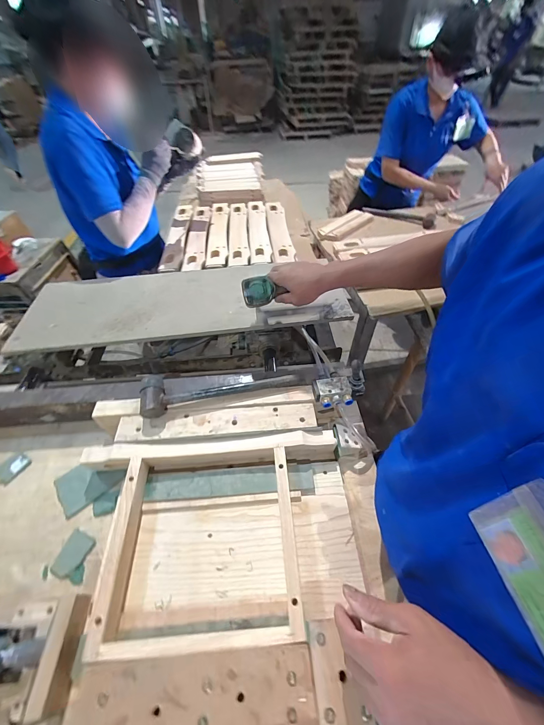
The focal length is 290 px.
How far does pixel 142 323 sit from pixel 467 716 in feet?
2.520

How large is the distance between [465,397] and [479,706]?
0.245 m

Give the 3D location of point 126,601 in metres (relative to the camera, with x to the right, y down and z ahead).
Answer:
(-0.226, 0.371, 0.453)

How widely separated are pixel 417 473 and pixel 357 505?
24.5 cm

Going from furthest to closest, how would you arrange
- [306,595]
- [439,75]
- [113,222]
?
1. [439,75]
2. [113,222]
3. [306,595]

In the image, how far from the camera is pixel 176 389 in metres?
0.638

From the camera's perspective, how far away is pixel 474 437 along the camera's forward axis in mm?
253

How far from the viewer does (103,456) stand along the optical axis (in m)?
0.547

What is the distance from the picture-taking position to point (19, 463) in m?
0.610

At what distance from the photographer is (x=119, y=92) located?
865 mm

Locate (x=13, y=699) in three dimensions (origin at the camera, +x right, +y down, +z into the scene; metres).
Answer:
(-0.348, 0.453, 0.392)

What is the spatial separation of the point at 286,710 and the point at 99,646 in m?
0.250

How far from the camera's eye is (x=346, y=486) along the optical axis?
572mm

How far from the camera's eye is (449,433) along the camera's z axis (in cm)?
29.0

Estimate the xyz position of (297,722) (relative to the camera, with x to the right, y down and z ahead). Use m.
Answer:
(0.029, 0.411, 0.333)

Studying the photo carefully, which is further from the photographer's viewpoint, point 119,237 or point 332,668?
point 119,237

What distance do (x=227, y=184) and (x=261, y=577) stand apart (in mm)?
1517

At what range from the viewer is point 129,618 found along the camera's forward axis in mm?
435

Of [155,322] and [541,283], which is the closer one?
[541,283]

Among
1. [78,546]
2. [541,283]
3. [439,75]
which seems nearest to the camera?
[541,283]

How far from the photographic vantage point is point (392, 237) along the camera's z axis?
1.161 meters

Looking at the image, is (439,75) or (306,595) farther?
(439,75)

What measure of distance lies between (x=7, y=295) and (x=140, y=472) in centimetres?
160.7
